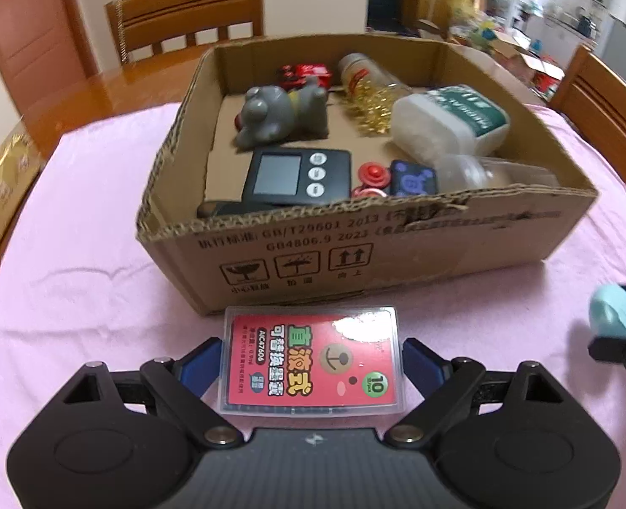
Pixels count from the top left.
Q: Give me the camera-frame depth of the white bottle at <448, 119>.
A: The white bottle at <448, 119> sits about 18.2 cm away.
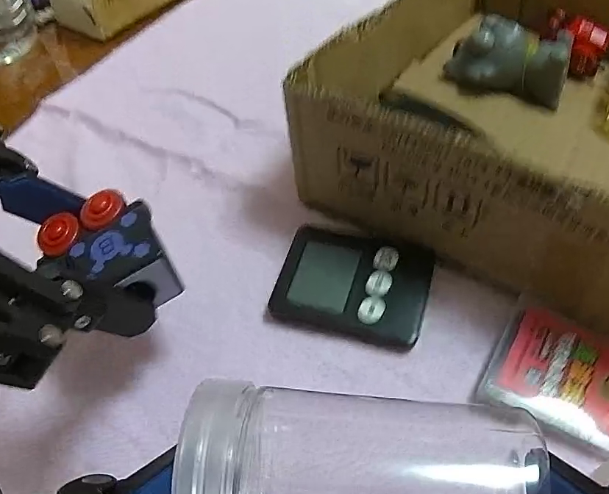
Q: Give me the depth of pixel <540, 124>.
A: Pixel <540, 124> sits about 29.7 cm away.
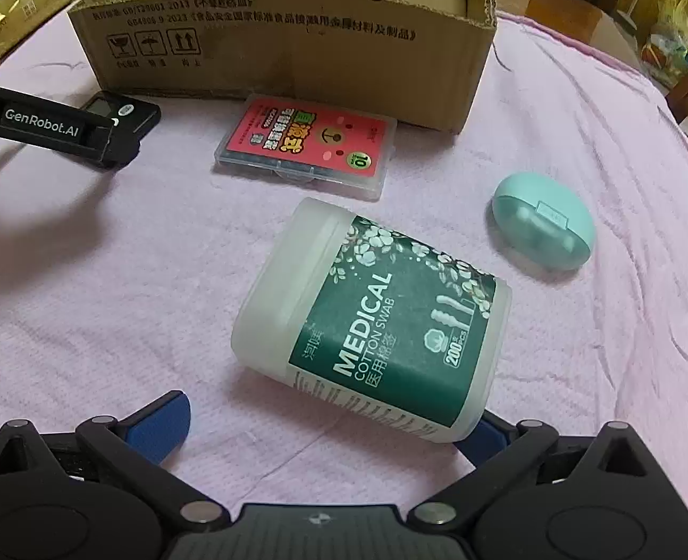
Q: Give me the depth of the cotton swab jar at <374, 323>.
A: The cotton swab jar at <374, 323> sits about 11.7 cm away.
